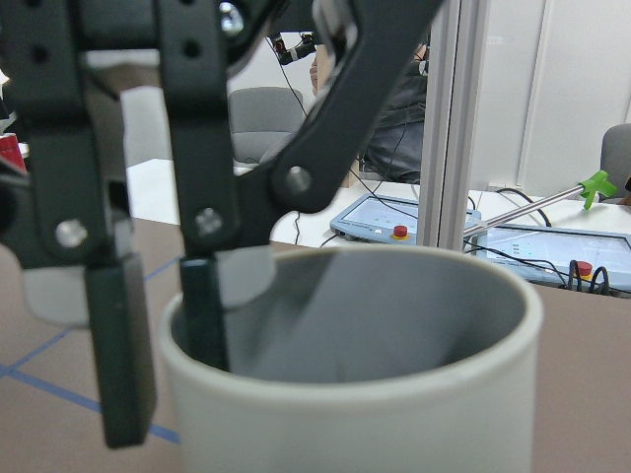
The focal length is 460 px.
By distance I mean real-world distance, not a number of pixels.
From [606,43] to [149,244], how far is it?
7.201 ft

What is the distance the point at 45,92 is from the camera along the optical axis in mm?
82

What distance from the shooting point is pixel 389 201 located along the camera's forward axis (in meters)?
1.167

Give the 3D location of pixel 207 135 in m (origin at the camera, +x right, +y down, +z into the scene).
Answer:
(-0.022, -0.020, 0.091)

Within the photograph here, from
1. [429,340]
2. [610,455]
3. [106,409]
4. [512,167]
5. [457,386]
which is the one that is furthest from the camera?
[512,167]

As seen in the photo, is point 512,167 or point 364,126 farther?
point 512,167

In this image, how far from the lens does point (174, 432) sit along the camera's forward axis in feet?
1.370

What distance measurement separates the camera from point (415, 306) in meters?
0.139

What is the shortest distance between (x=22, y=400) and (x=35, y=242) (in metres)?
0.467

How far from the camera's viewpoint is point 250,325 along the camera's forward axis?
137 millimetres

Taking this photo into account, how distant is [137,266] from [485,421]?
0.078m

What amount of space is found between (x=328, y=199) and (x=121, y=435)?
67 millimetres

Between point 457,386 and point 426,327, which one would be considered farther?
point 426,327

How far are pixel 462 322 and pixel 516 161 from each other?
2.475m

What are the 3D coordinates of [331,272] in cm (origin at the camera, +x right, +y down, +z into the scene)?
(0.5, 1.3, 15.2)

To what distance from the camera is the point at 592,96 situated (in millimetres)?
2127

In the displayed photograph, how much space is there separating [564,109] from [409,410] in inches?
98.57

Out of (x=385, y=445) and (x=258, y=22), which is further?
(x=258, y=22)

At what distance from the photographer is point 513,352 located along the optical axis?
8.4cm

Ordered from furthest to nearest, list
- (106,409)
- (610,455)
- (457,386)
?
(610,455)
(106,409)
(457,386)

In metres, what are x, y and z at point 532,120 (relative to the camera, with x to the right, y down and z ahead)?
(1.070, -0.567, 2.256)

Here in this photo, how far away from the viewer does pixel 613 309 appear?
0.573 meters

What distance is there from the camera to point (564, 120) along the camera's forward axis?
2208 millimetres
